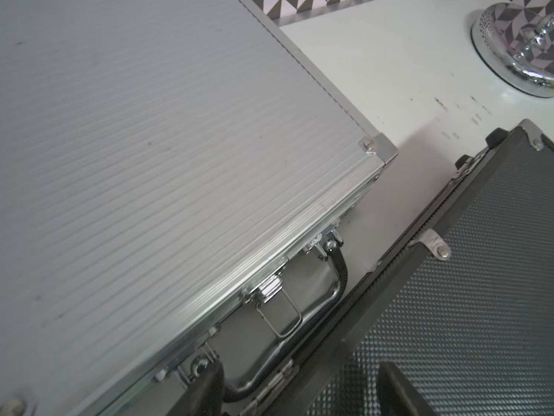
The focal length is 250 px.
the surface at column 515, row 301 depth from viewpoint:
5.0 in
the surface at column 323, row 36 camera distance:
11.4 in
the surface at column 483, row 106 or the surface at column 262, row 83 farther away:
the surface at column 483, row 106
deeper of the surface at column 119, row 95 and the surface at column 305, row 7:
the surface at column 305, row 7
